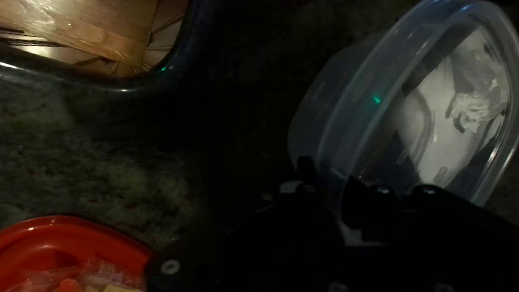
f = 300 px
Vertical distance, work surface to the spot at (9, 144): 0.0 centimetres
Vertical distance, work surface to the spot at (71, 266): 1.6 centimetres
